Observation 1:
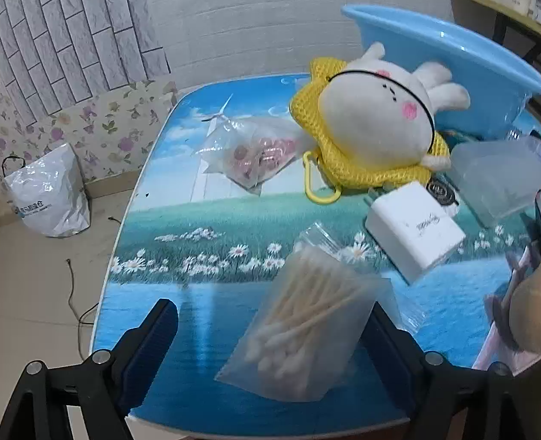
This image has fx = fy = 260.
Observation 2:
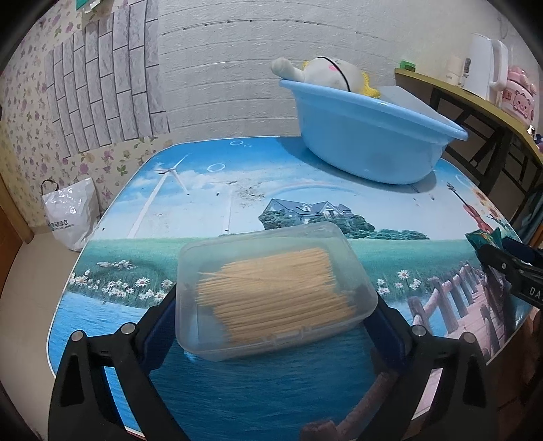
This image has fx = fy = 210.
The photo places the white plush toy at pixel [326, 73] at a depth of 18 cm.
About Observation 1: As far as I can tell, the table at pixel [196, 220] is 17 cm from the camera.
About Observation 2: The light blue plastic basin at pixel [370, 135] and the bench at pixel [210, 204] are 16 cm apart.
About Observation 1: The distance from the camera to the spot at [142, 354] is 7 cm.
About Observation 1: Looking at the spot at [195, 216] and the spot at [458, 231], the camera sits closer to the spot at [458, 231].
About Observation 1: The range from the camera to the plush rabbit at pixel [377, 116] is 13 cm.
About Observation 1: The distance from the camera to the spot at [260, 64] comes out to 69 cm.
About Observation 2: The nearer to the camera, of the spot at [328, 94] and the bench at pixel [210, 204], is the spot at [328, 94].
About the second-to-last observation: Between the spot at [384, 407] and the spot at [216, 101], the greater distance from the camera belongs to the spot at [216, 101].
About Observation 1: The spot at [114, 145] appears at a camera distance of 84 cm.
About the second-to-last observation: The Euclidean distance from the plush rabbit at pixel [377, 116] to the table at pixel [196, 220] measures 13 cm.
